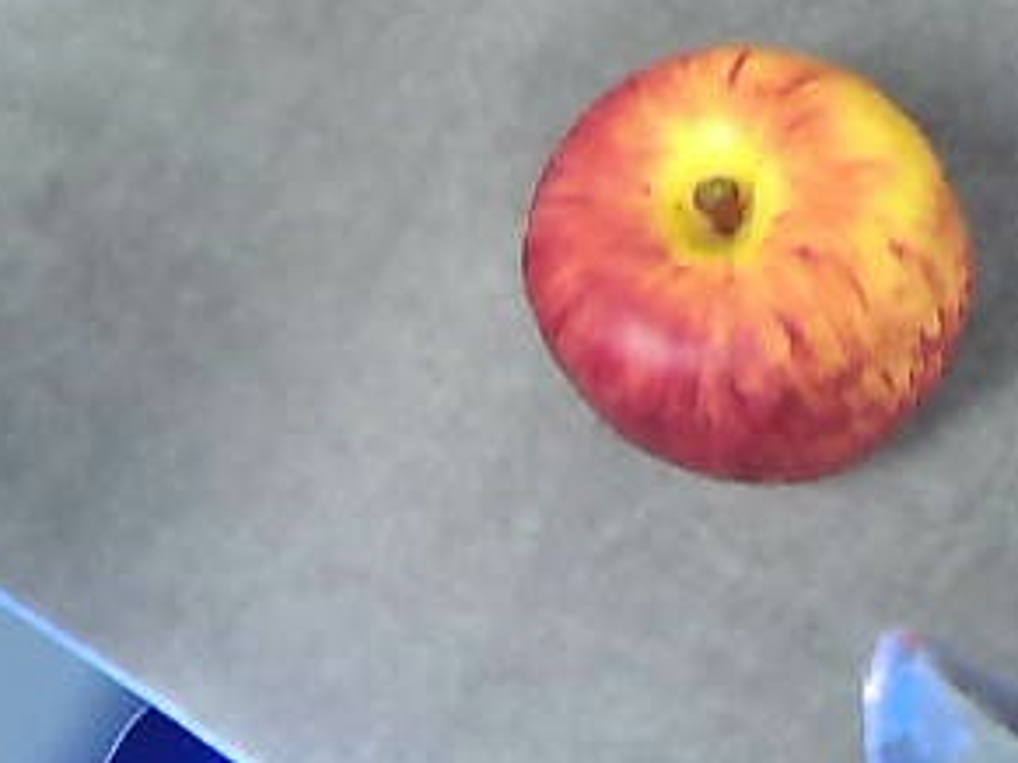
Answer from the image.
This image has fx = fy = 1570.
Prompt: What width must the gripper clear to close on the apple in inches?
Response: 2.8 in

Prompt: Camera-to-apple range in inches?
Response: 9.7 in

